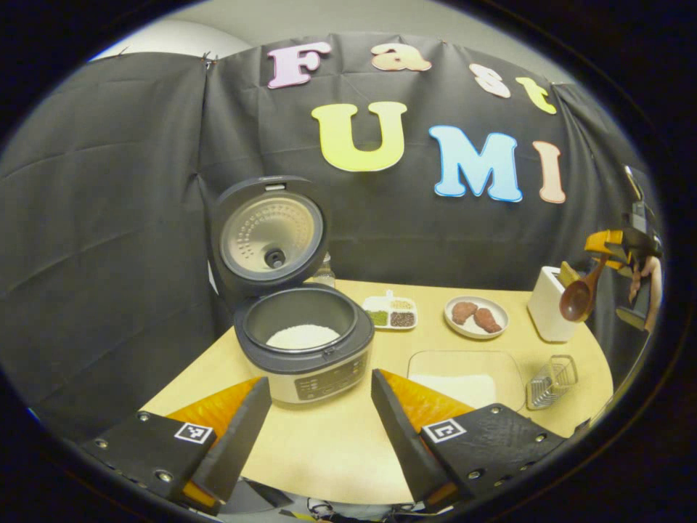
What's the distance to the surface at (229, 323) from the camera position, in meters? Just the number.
1.016

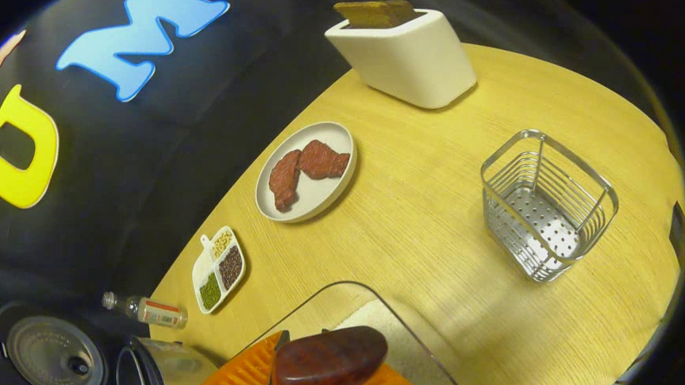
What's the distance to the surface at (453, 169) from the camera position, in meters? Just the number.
0.296

